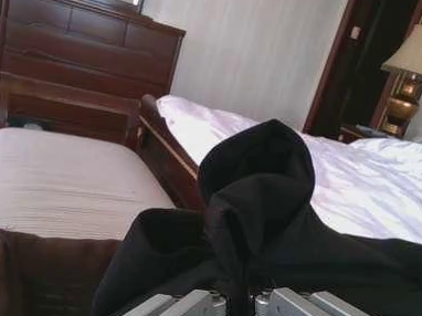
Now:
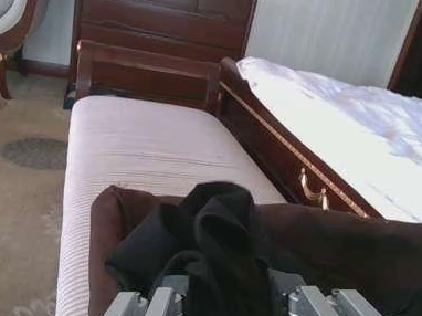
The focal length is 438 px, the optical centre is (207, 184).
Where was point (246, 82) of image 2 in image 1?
[164, 120]
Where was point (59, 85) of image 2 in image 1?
out of view
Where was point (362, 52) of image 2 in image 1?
[281, 92]
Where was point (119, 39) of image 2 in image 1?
[43, 68]
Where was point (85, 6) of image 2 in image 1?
[8, 34]
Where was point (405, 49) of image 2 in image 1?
[320, 91]
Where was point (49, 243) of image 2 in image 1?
out of view
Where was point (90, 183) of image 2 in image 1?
out of view
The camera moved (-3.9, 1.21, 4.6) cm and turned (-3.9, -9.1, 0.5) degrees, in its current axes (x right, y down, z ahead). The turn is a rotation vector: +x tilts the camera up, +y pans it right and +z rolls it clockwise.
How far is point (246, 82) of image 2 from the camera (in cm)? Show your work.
Same point in image 1: (164, 120)
Lens distortion: small
Without the rotation = (164, 120) rotated by (3.9, 9.1, -0.5) degrees = (233, 89)
Disparity in x = 233 − 246 = -13 px
Pixels from centre = 233 − 207 = 26 px
Depth = (focal length × move right − pixels from centre × move ahead) / disparity = (438 × (-3.9) − 26 × 4.6) / (-13) = (-1708.2 − 119.6) / (-13) = -1827.8 / (-13) = 140.6 cm
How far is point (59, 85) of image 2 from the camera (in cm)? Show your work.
Same point in image 1: out of view, so can't triangulate
Depth ≈ 302.0 cm
